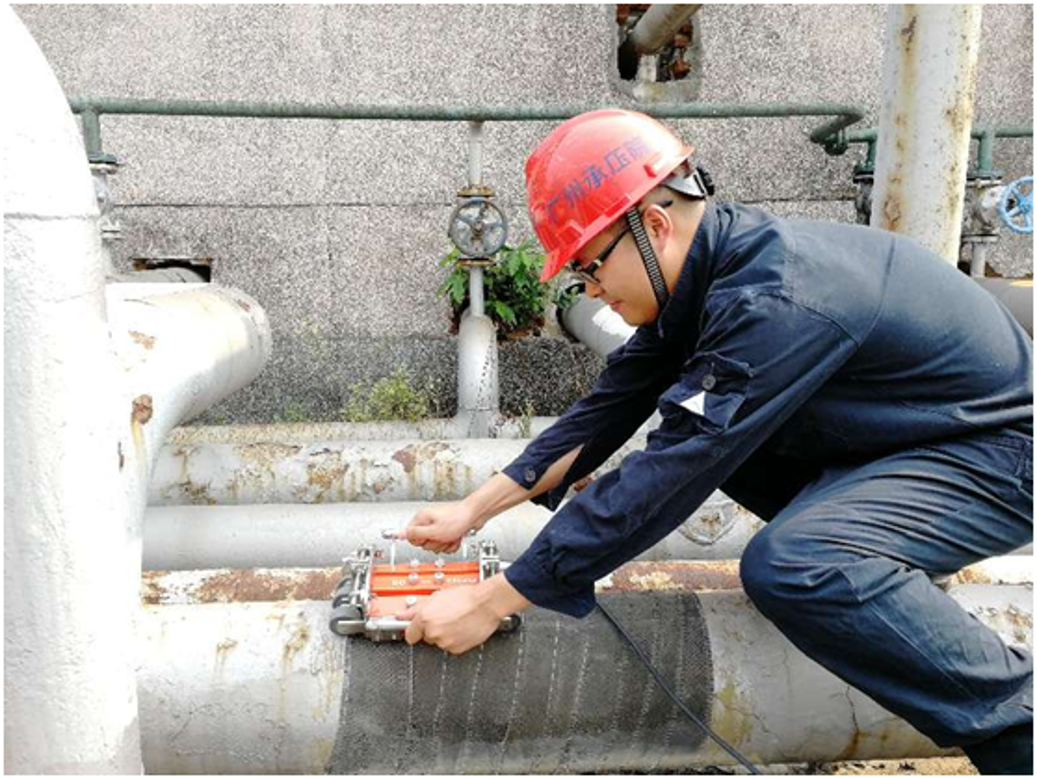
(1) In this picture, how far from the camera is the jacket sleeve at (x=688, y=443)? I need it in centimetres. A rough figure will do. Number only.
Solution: 204
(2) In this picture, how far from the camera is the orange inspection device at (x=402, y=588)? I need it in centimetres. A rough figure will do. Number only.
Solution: 228
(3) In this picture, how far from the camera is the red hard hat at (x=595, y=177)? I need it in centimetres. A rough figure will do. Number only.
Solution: 214
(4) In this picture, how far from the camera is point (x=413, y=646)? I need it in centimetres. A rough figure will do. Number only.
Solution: 222
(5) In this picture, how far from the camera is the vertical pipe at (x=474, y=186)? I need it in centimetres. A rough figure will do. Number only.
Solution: 407
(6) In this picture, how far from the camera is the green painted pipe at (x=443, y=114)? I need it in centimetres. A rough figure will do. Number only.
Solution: 408
